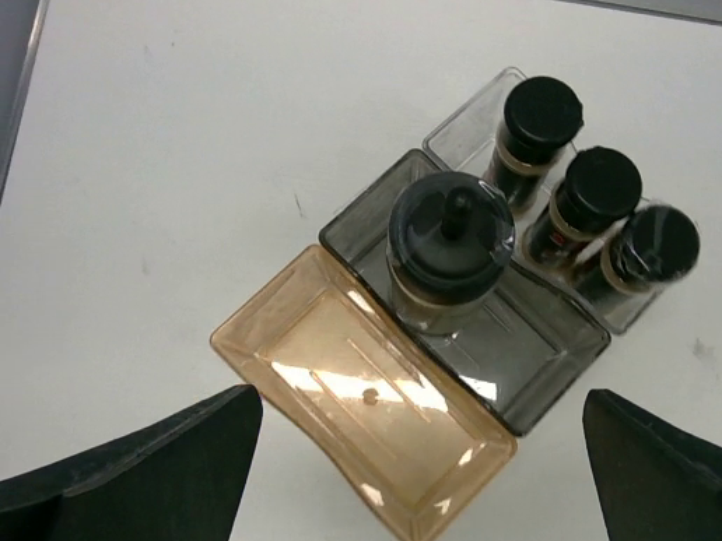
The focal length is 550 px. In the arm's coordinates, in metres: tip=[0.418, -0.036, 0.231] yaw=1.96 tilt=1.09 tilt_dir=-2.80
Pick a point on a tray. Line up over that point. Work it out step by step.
Tray: pixel (364, 410)
Spot straight below the gripper: (401, 428)
Offset right in the image ≈ -0.024 m
Offset up in the image ≈ 0.011 m
Image right, in the arm's axes = (cos(yaw), sin(yaw)) = (cos(1.96), sin(1.96)) = (-0.379, 0.925)
Image up, in the arm's axes = (-sin(yaw), cos(yaw)) = (-0.925, -0.379)
Move = offset right · image right + offset up · image up = -0.024 · (-0.379, 0.925) + 0.011 · (-0.925, -0.379) = (-0.001, -0.026) m
New position = tip + move = (0.418, -0.036) + (-0.001, -0.026) = (0.417, -0.062) m
Distance to move = √((-0.001)² + (-0.026)²) = 0.026 m
Lined up already (within 0.02 m)? 0.026 ≥ 0.02, so no
